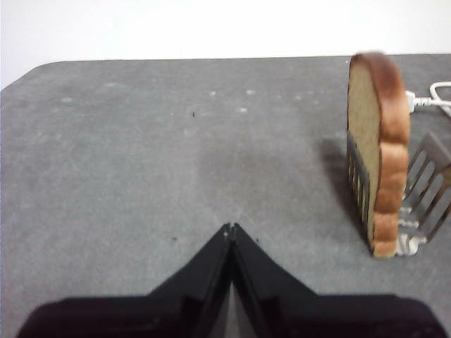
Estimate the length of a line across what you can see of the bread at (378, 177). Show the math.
Actual size ≈ 15.6 cm
Opposite edges: (378, 53), (378, 256)
Apparent size = 256 - 53 = 203 px
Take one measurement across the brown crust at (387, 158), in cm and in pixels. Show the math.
Actual size ≈ 13.8 cm
Opposite edges: (374, 52), (397, 235)
Apparent size = sqrt((397 - 374)^2 + (235 - 52)^2) = 184 px
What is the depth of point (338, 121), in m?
0.453
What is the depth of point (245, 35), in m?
0.670
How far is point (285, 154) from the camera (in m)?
0.384
